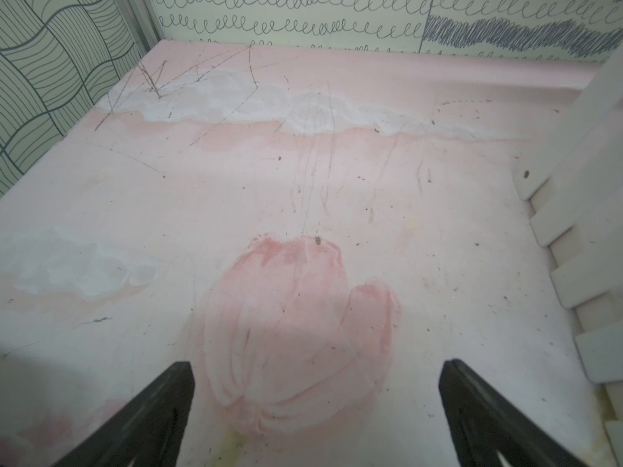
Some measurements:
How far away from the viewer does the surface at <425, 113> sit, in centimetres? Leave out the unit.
25.6
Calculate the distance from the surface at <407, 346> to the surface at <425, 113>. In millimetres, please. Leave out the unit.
213
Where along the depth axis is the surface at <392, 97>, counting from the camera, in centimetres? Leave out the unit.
27.3
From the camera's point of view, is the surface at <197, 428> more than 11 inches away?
No
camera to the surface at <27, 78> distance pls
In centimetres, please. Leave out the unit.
26.2
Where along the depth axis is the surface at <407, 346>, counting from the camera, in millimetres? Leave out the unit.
143
